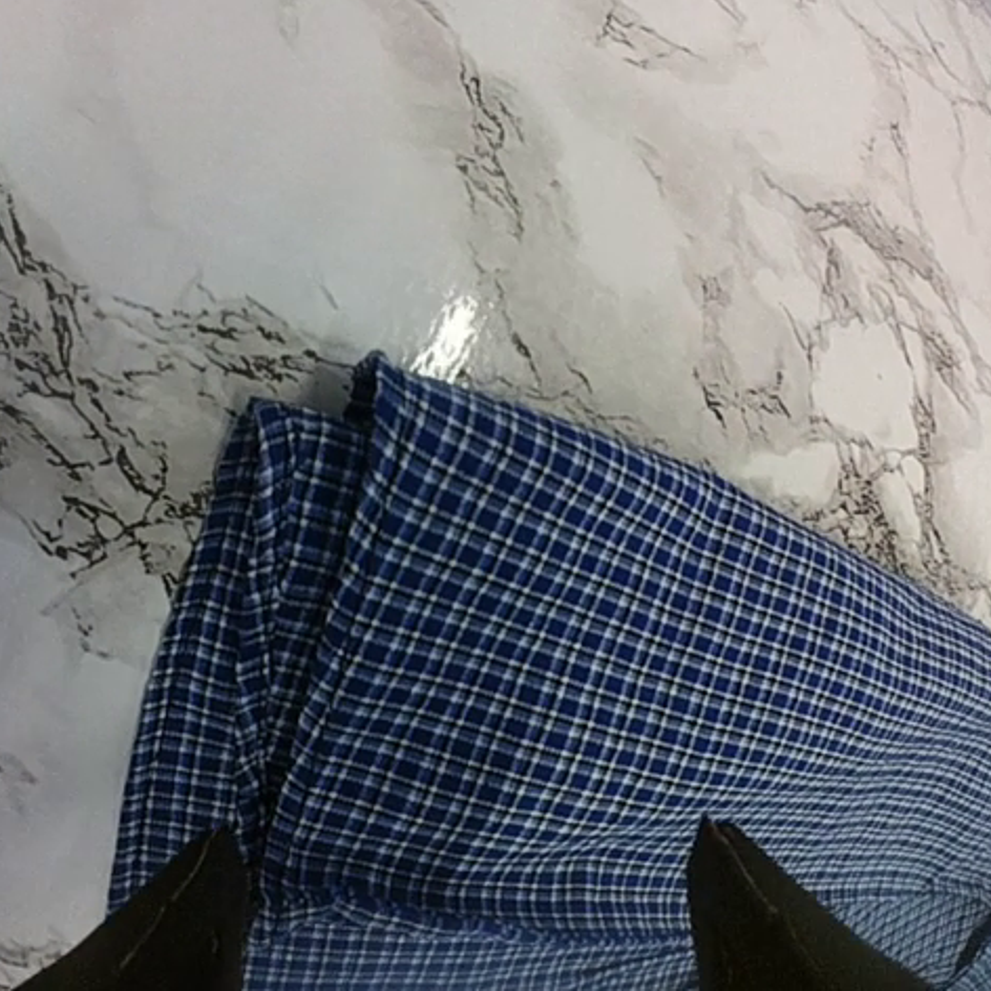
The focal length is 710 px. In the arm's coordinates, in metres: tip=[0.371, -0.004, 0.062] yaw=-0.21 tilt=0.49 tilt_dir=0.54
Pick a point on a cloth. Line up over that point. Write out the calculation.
Cloth: pixel (486, 643)
Spot straight below the gripper: (395, 764)
Offset right in the picture ≈ 0.019 m
Offset up in the picture ≈ 0.022 m
Picture right, in the arm's axes = (cos(yaw), sin(yaw)) = (cos(-0.21), sin(-0.21)) = (0.978, -0.208)
Picture up, in the arm's axes = (-sin(yaw), cos(yaw)) = (0.208, 0.978)
Move = offset right × picture right + offset up × picture up = 0.019 × (0.978, -0.208) + 0.022 × (0.208, 0.978) = (0.023, 0.018) m
Goal = tip + move = (0.371, -0.004) + (0.023, 0.018) = (0.394, 0.014) m
Length of the move = √(0.023² + 0.018²) = 0.029 m
Lined up already (within 0.02 m)? 0.029 ≥ 0.02, so no
